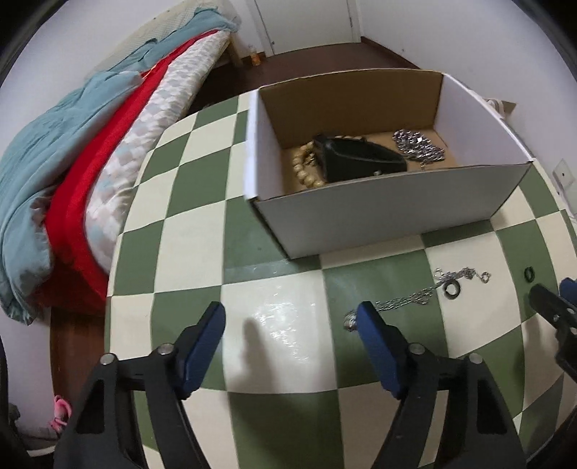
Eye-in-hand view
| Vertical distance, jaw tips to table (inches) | 0.6 |
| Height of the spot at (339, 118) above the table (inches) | 1.0 |
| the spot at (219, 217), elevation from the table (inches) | 0.0 |
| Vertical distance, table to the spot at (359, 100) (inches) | 1.7 |
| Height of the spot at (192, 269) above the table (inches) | 0.0 |
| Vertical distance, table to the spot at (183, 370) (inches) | 3.2 |
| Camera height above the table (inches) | 5.7 |
